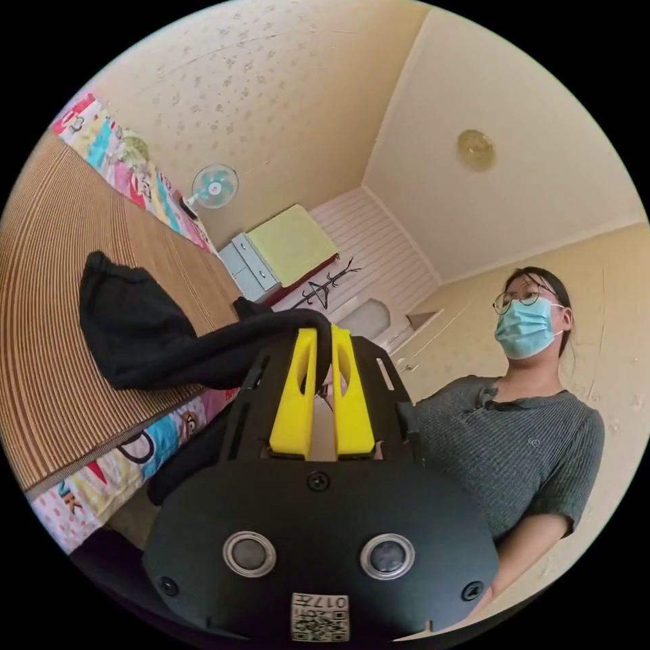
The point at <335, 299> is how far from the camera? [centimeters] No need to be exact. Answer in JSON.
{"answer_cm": 245}

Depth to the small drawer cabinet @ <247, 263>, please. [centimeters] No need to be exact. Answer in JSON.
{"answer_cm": 200}

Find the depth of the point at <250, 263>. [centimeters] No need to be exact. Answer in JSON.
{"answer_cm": 201}

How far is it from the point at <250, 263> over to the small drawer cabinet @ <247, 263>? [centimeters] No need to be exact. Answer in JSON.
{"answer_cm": 3}

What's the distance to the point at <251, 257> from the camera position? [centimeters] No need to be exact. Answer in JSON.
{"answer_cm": 200}

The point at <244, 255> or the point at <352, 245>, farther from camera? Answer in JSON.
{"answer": "point at <352, 245>"}

